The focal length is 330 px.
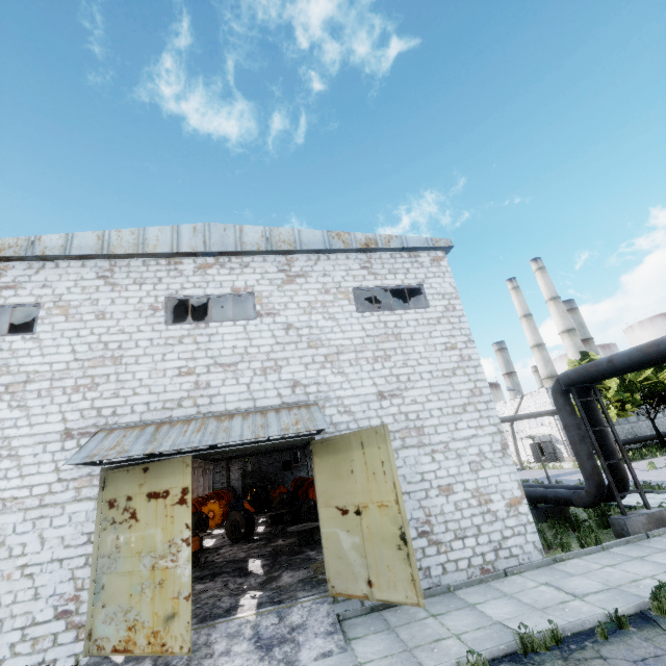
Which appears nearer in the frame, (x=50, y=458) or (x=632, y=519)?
(x=50, y=458)

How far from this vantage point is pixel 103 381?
382 inches

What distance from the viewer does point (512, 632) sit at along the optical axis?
593 centimetres

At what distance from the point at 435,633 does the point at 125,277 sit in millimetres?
12773

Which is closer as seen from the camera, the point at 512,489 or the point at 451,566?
the point at 451,566

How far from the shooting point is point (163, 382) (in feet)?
32.7

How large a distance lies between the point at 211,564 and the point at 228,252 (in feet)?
42.3

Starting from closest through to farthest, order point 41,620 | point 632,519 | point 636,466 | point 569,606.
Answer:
point 569,606 < point 41,620 < point 632,519 < point 636,466

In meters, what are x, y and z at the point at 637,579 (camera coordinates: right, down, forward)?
(7.07, 5.72, 7.74)

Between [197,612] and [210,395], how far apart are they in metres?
5.71

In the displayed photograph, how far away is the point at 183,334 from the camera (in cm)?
1064

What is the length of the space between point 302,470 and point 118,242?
5609 centimetres

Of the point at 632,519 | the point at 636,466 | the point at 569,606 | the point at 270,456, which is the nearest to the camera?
the point at 569,606

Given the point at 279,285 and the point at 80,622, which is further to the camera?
the point at 279,285

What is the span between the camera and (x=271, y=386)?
10469 mm

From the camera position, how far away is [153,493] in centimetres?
812

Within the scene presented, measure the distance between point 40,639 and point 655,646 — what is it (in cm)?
1206

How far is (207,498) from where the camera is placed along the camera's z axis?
109 ft

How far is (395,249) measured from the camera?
13.2m

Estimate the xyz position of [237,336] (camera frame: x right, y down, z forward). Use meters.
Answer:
(-3.12, 0.12, 10.91)

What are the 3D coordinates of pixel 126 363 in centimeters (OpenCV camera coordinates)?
(-620, 92, 1000)

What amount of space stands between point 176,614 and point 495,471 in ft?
30.7

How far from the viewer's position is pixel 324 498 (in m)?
9.27
